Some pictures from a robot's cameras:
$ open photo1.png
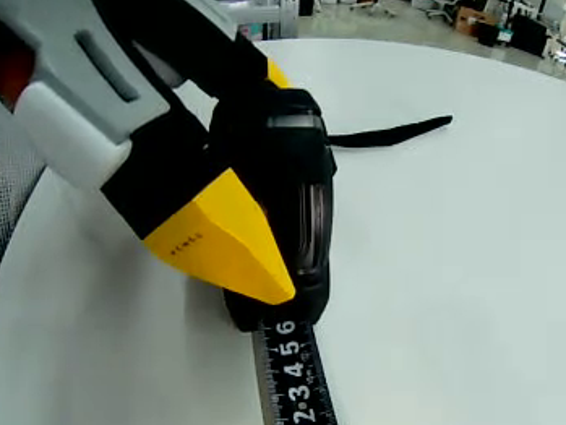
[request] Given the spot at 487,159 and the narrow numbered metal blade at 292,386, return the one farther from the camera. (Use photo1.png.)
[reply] spot at 487,159
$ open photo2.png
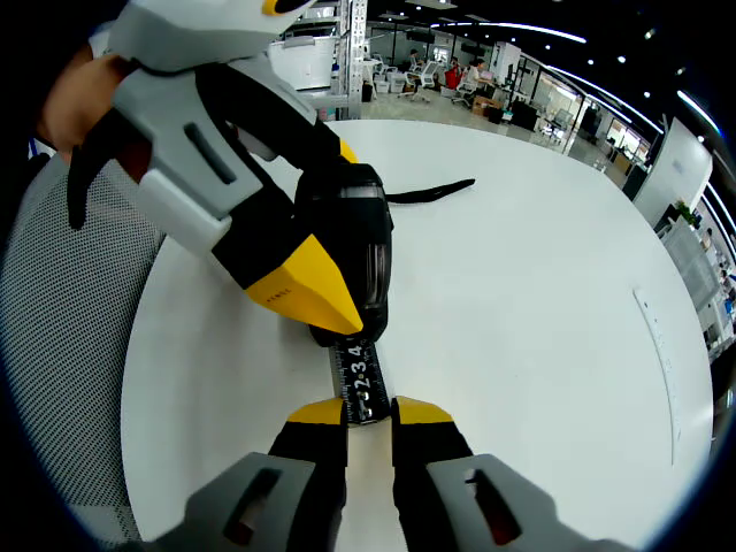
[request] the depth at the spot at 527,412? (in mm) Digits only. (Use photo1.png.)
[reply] 109
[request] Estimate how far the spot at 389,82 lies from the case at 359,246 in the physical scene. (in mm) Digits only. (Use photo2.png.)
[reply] 4799
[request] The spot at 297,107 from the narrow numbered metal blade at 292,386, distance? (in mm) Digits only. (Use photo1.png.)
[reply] 106
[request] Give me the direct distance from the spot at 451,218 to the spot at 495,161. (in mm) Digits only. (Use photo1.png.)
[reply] 99
